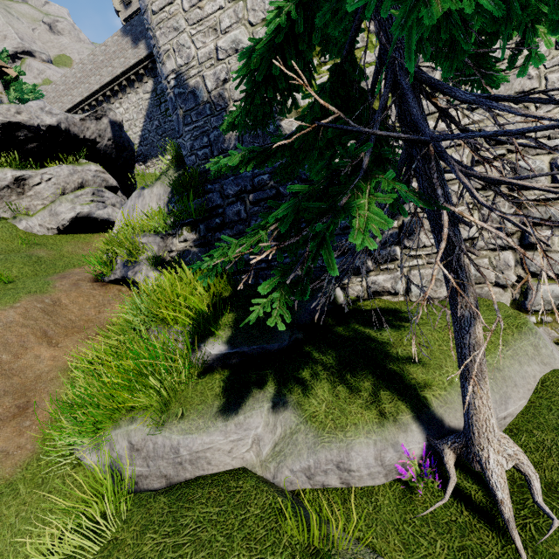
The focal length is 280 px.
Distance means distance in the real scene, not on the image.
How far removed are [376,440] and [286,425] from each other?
106 centimetres

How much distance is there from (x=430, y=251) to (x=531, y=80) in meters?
3.02

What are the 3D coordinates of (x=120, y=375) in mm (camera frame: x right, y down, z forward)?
(-2106, 1271, 3713)

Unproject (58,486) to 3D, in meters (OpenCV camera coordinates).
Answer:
(-2.96, 2.78, 3.75)

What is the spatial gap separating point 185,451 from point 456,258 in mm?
3676

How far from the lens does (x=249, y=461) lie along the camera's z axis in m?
3.50

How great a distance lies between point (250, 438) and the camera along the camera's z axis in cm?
353

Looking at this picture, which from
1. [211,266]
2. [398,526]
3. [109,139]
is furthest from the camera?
[109,139]

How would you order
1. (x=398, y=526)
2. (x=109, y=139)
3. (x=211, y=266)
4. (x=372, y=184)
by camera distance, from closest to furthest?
(x=372, y=184) → (x=211, y=266) → (x=398, y=526) → (x=109, y=139)

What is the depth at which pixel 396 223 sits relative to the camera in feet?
17.2

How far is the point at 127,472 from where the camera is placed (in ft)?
11.3

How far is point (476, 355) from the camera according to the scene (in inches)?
98.3

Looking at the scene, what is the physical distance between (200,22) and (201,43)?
1.25 ft

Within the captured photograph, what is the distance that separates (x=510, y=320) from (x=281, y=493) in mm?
3855

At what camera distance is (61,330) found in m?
6.30

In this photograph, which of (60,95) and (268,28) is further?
(60,95)

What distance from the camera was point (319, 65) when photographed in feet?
18.2

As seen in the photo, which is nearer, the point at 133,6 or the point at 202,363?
the point at 202,363

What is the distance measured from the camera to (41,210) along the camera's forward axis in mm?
11086

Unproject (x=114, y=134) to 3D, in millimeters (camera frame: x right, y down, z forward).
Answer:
(-8261, -7297, 14023)

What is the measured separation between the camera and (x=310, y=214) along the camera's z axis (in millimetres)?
1548

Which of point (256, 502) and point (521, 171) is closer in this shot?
point (256, 502)

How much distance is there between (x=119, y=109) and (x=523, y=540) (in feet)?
102
